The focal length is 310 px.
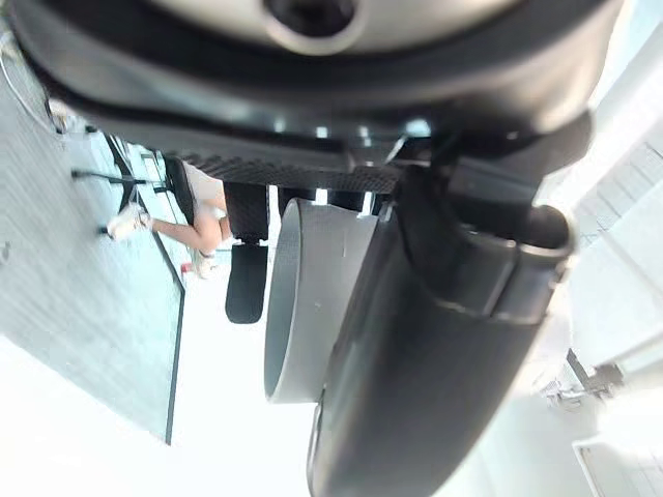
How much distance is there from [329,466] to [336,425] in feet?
0.045

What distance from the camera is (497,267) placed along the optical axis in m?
0.049

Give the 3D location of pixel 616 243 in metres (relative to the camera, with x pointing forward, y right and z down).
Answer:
(1.858, 1.618, -0.094)

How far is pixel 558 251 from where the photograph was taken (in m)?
0.051

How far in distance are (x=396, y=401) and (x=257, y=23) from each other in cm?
6.3

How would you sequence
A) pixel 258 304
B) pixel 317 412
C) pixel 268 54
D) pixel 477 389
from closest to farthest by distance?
pixel 268 54 → pixel 477 389 → pixel 317 412 → pixel 258 304

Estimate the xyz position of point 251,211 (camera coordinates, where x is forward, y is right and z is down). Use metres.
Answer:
(0.139, -0.041, -0.021)

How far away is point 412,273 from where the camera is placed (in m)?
0.052

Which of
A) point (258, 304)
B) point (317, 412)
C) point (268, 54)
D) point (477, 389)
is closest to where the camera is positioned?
point (268, 54)

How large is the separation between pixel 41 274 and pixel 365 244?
5.688 ft

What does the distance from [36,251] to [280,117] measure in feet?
5.754

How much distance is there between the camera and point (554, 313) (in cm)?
11.0

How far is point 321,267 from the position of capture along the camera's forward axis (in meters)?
0.094

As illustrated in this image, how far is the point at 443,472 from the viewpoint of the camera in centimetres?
7.0

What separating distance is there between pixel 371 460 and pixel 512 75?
75mm

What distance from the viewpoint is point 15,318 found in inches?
44.41

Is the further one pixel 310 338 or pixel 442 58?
pixel 310 338

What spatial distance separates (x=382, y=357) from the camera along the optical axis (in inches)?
2.27

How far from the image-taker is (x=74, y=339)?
1.473 metres

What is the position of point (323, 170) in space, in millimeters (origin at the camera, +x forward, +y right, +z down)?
(53, -4, -15)

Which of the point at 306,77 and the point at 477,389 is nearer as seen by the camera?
the point at 306,77

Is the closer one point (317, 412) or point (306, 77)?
point (306, 77)

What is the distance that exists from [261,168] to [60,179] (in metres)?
1.937
